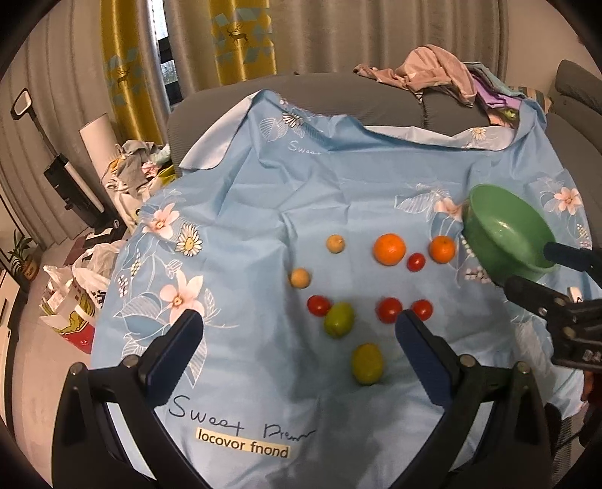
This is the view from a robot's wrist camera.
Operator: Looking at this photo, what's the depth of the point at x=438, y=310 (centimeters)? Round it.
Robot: about 26 centimeters
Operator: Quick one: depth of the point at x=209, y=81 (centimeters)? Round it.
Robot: about 75 centimeters
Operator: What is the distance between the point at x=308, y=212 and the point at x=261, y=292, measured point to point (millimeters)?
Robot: about 149 millimeters
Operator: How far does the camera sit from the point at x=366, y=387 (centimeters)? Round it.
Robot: about 19 centimeters
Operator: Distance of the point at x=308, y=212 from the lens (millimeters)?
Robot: about 367 millimeters
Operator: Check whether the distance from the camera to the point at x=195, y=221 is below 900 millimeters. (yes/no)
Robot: yes
